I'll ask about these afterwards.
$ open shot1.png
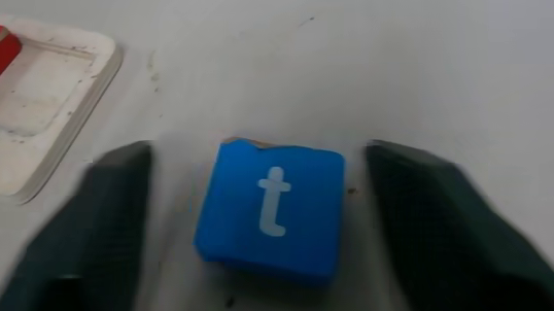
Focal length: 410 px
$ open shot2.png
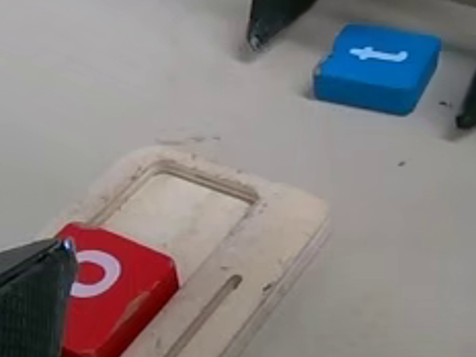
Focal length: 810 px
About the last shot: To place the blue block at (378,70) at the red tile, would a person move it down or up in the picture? Down.
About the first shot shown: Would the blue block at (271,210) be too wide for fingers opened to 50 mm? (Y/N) N.
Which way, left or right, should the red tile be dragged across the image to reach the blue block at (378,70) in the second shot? Right.
